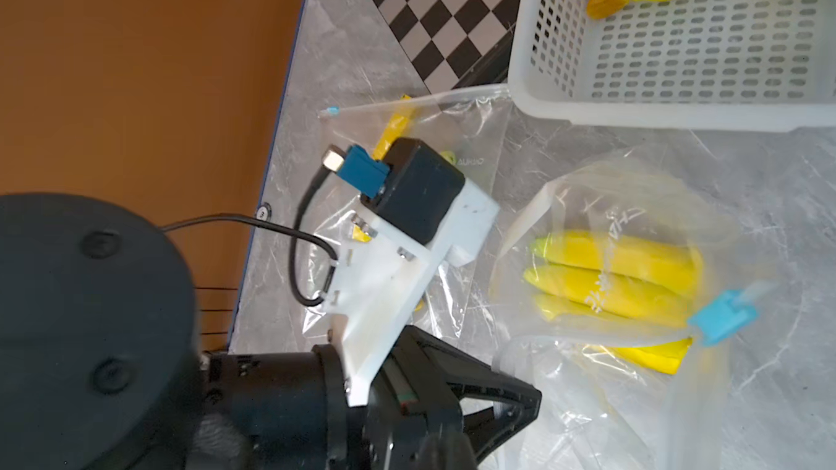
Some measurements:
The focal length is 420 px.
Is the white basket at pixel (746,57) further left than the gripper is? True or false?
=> false
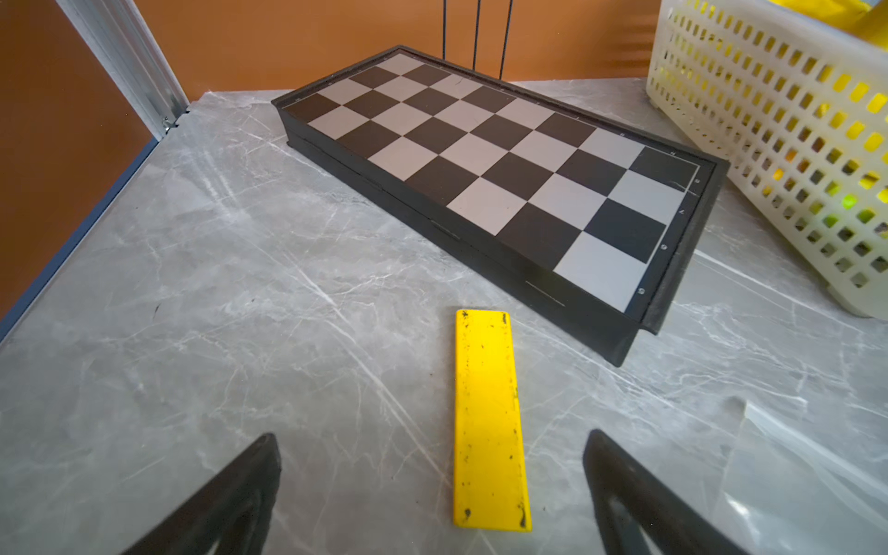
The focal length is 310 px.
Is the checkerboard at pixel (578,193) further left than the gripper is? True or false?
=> false
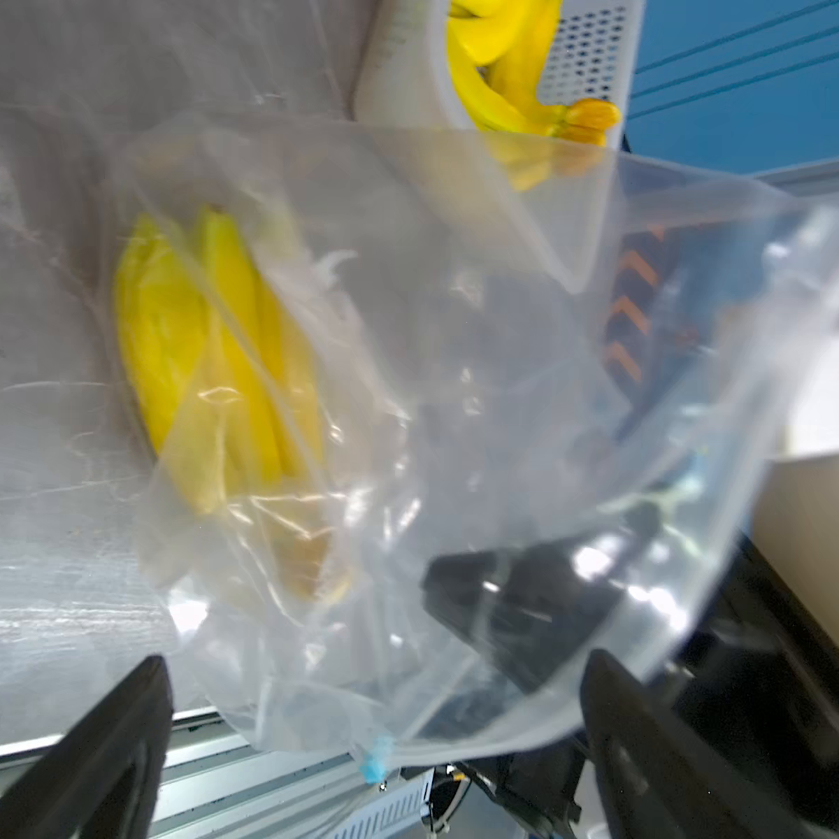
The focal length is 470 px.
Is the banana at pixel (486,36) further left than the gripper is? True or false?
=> false
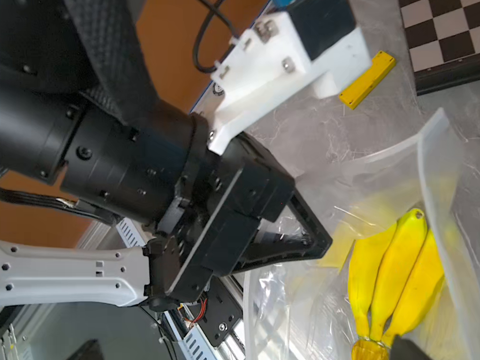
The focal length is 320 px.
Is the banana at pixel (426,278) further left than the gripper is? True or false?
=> false
